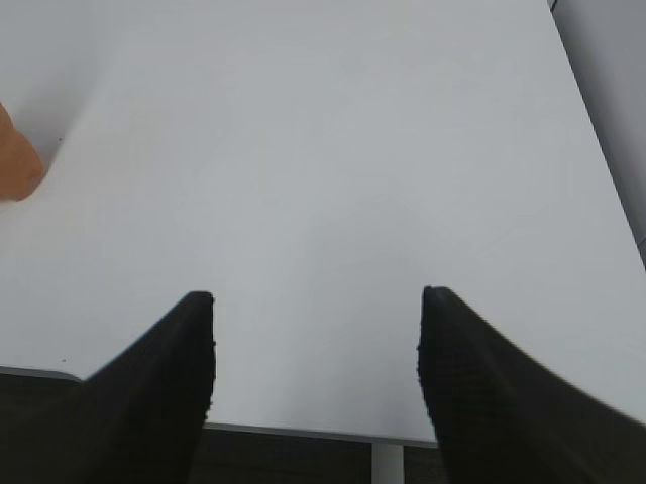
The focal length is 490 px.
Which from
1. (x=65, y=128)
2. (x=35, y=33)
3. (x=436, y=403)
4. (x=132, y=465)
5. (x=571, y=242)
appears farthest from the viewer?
(x=35, y=33)

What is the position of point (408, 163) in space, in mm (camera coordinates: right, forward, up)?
(79, 469, 56)

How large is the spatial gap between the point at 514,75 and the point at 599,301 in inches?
10.81

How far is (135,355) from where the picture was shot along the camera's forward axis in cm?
8.7

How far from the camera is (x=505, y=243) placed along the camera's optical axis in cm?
42.2

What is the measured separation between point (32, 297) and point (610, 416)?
0.401m

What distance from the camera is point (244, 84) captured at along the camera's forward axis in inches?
20.54

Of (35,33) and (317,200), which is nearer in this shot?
(317,200)

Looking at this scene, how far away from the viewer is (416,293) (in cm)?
39.1

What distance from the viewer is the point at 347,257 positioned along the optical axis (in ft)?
1.335

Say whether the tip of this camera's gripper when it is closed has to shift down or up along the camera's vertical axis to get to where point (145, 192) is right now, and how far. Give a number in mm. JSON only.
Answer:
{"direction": "up", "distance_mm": 53}

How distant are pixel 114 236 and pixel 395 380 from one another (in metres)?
0.251

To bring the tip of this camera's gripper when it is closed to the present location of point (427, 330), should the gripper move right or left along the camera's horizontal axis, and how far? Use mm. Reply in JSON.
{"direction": "right", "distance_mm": 24}

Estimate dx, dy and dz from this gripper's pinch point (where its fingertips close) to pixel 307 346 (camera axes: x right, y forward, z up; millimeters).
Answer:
(-12, 242, -65)

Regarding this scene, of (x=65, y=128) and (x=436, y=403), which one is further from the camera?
(x=65, y=128)

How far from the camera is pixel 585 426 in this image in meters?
0.067

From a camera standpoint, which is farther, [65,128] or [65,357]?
[65,128]

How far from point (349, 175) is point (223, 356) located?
0.646 ft

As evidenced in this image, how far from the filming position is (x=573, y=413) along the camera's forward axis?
70 mm

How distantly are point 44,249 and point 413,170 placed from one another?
0.321 metres

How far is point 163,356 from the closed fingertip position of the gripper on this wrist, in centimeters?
4.4

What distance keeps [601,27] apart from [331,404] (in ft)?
1.635

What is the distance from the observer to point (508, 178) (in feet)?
1.519

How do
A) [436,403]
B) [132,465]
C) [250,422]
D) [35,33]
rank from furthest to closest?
[35,33] → [250,422] → [436,403] → [132,465]

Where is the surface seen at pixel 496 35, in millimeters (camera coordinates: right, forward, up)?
(202, 590, 222)

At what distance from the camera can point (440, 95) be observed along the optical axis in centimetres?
52.5

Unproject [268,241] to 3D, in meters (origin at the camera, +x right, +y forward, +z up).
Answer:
(-0.047, 0.413, -0.015)
